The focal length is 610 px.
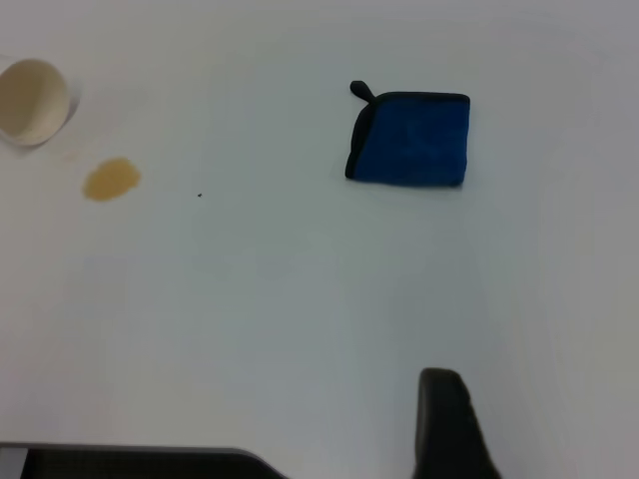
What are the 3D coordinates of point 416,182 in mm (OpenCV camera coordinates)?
(99, -60, 585)

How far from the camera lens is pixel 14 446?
481mm

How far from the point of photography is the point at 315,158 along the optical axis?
61.5cm

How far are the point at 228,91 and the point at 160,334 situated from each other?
29.2 cm

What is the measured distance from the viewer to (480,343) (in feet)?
1.635

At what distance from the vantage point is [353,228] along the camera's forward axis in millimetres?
567

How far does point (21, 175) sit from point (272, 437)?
38.1 cm

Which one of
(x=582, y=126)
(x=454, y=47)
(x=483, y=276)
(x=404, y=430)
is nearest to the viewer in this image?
(x=404, y=430)

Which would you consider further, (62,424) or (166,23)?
(166,23)

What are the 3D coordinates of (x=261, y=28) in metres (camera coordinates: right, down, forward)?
(-0.063, -0.257, 0.725)

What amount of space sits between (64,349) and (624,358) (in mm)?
459

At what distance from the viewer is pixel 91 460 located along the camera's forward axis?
471mm

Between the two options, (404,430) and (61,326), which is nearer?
(404,430)

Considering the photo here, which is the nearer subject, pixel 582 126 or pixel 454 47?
pixel 582 126

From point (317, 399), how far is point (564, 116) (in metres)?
0.384

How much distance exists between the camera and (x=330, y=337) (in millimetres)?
510

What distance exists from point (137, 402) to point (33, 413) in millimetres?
84

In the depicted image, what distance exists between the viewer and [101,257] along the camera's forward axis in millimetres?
568

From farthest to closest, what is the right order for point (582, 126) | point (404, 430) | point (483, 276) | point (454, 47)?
point (454, 47)
point (582, 126)
point (483, 276)
point (404, 430)

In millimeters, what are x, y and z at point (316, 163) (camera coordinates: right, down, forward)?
(2, -82, 612)

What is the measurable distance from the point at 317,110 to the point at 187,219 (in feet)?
0.606

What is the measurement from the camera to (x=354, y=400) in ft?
1.576

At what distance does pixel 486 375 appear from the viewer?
484mm
